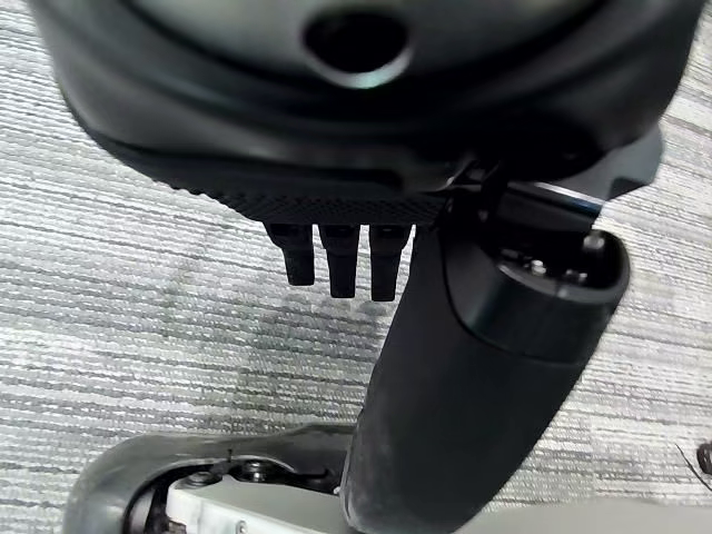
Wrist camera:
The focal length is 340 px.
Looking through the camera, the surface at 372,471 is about 8 cm away.
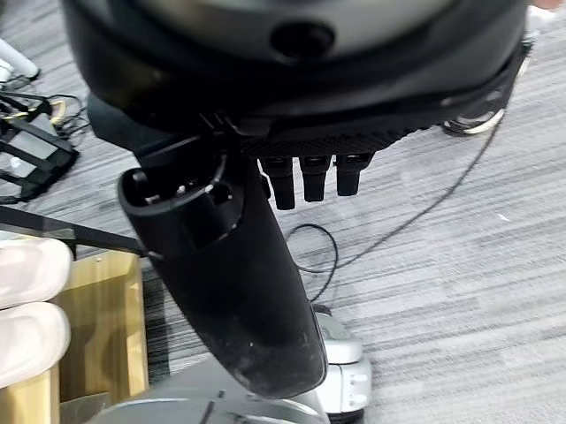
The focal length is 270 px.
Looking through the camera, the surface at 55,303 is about 36 cm away.
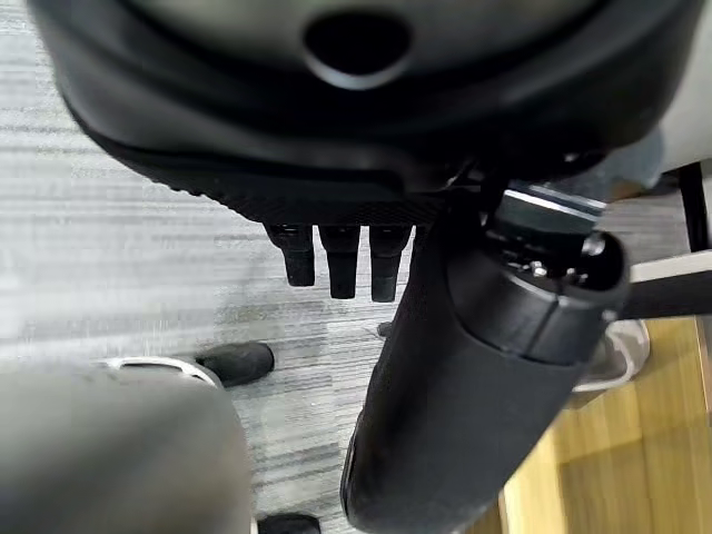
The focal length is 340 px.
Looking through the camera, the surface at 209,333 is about 54 cm away.
